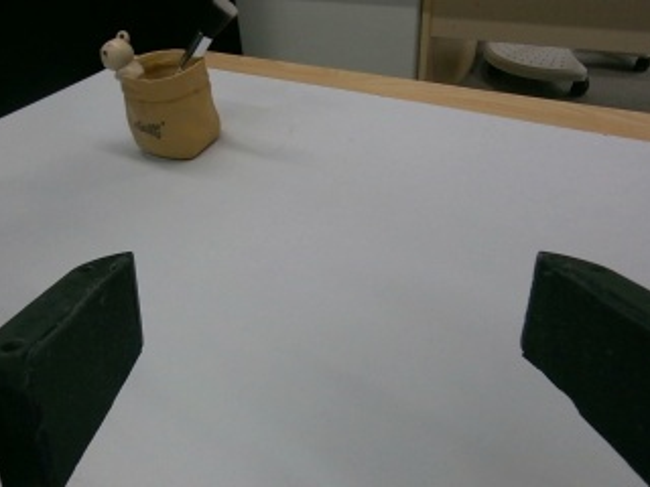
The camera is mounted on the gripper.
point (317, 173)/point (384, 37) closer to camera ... point (317, 173)
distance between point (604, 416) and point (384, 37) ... 159.9 centimeters
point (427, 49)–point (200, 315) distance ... 145.4 centimeters
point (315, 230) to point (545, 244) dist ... 14.8 centimeters
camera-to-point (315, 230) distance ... 31.3 centimeters
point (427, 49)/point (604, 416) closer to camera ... point (604, 416)
